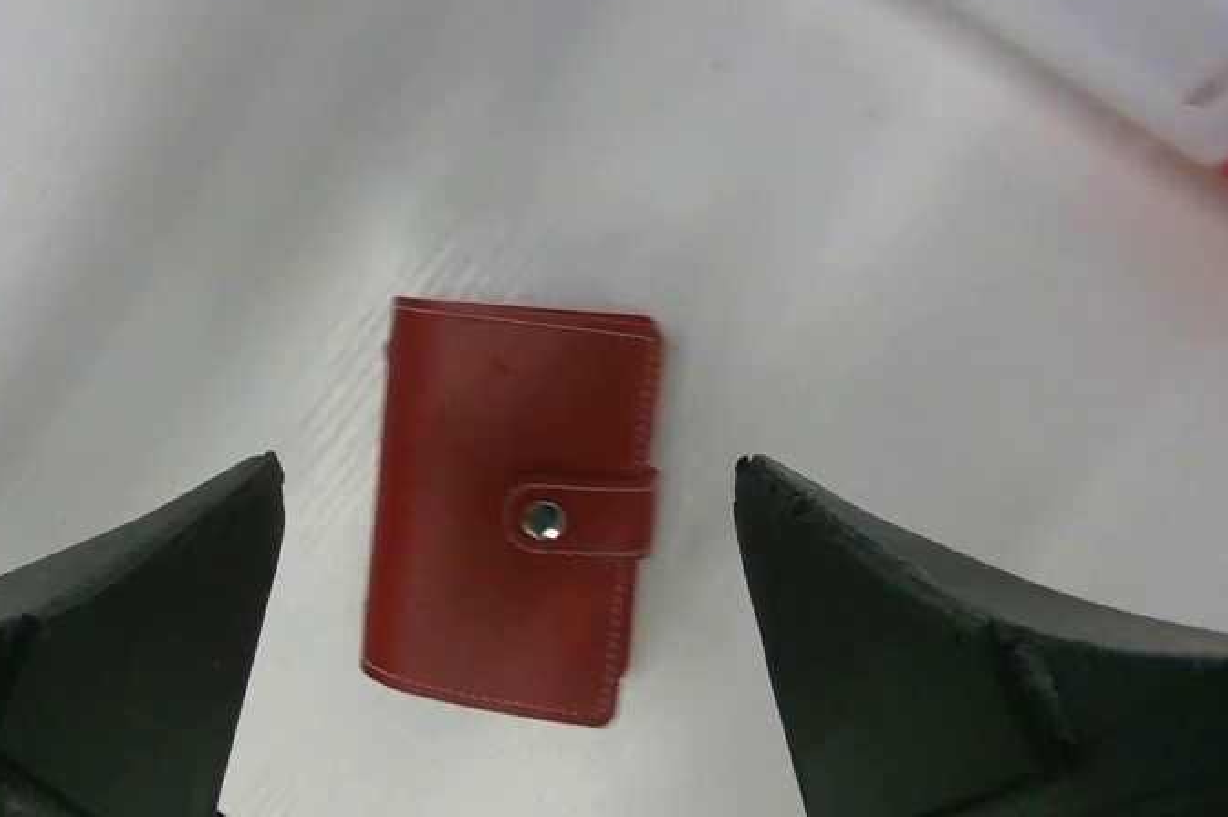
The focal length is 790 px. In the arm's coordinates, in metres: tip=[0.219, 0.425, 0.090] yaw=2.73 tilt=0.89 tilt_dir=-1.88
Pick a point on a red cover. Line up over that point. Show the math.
Red cover: pixel (520, 402)
Spot straight below the gripper: (533, 448)
Gap right in the picture ≈ -0.003 m
Gap up in the picture ≈ 0.012 m
Picture right, in the arm's axes = (cos(yaw), sin(yaw)) = (cos(2.73), sin(2.73)) = (-0.916, 0.400)
Picture up, in the arm's axes = (-sin(yaw), cos(yaw)) = (-0.400, -0.916)
Move = gap right × picture right + gap up × picture up = -0.003 × (-0.916, 0.400) + 0.012 × (-0.400, -0.916) = (-0.002, -0.012) m
Target = tip + move = (0.219, 0.425) + (-0.002, -0.012) = (0.217, 0.413) m
Length of the move = √((-0.002)² + (-0.012)²) = 0.012 m
Already lined up (within 0.02 m)? 0.012 < 0.02, so yes
